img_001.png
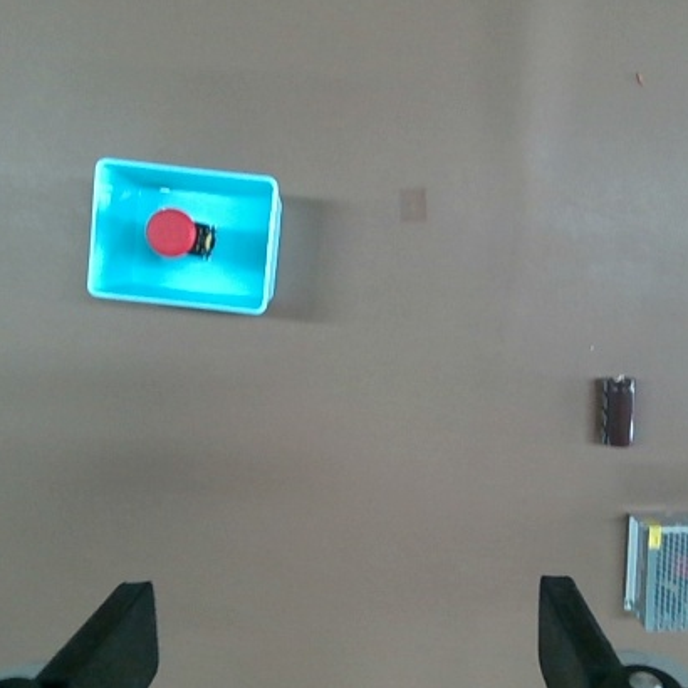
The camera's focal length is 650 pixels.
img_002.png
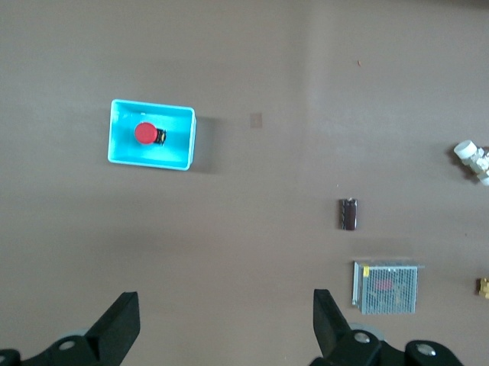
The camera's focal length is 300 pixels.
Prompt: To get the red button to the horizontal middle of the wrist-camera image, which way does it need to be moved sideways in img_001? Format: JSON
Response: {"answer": "right"}

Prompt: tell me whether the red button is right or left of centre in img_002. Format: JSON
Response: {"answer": "left"}

